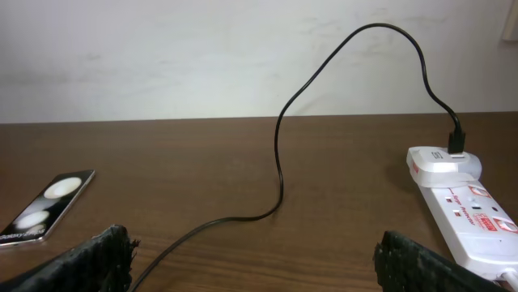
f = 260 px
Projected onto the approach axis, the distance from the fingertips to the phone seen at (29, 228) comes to 0.212 metres.
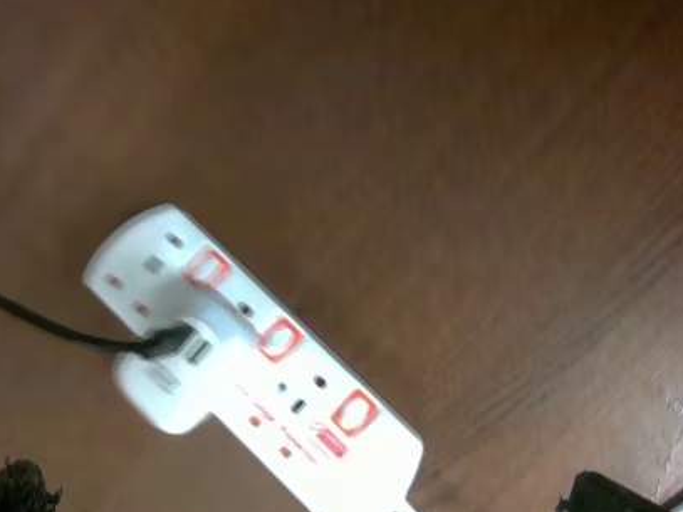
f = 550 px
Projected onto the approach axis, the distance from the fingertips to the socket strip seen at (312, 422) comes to 0.156 metres.
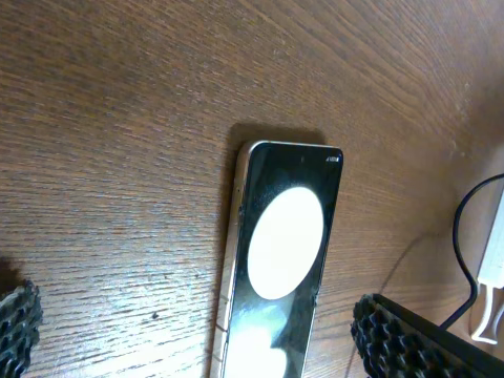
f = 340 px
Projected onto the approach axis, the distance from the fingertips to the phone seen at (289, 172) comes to 0.070 metres.
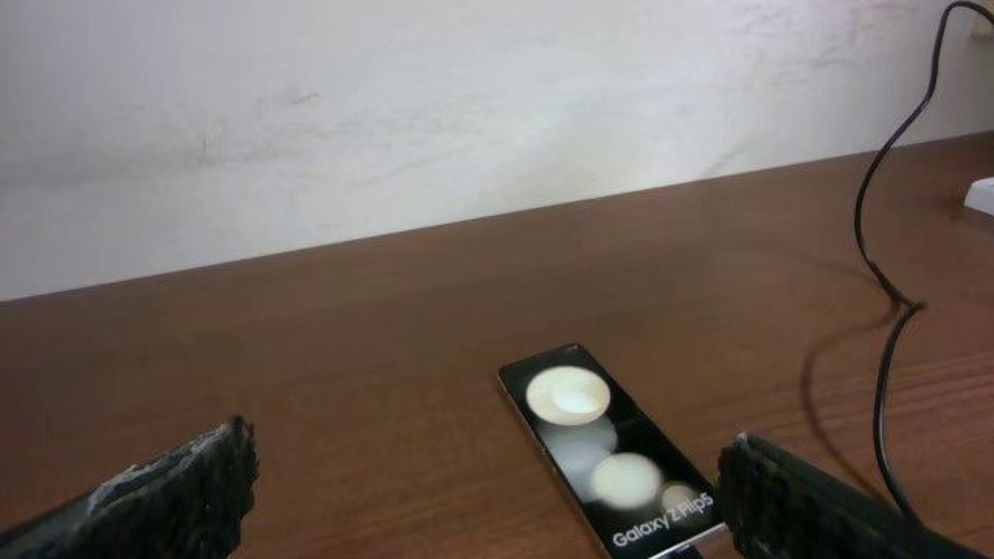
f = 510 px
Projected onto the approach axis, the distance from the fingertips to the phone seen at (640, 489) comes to 0.127 metres.
